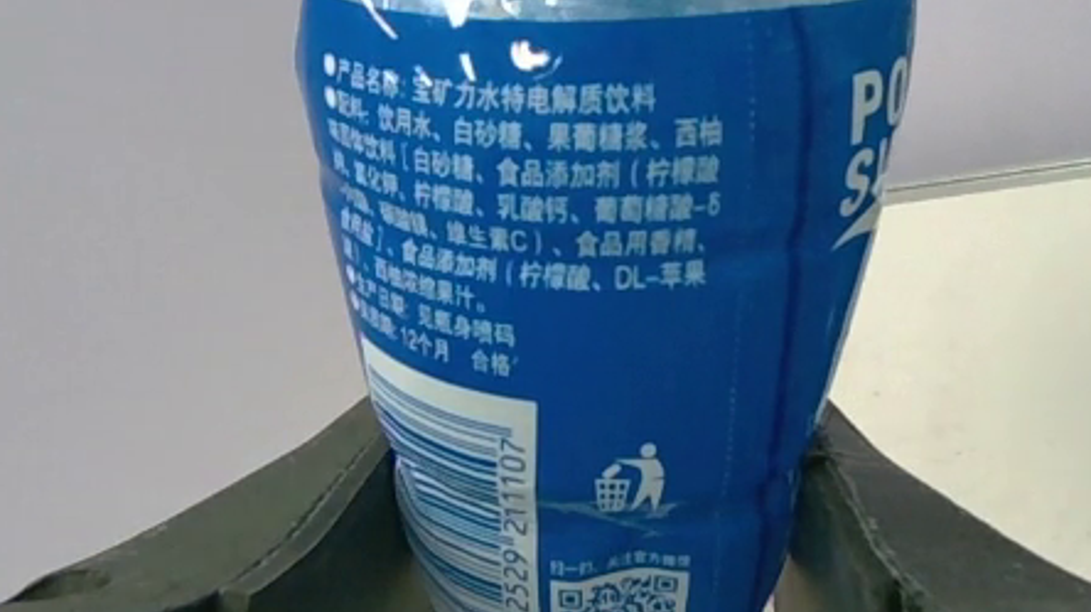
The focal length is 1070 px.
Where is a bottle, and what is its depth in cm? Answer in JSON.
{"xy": [608, 13], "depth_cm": 7.7}
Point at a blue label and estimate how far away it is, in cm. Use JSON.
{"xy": [600, 180], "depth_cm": 8.1}
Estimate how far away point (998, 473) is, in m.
0.689
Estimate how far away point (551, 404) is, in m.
0.090
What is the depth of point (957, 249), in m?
0.867
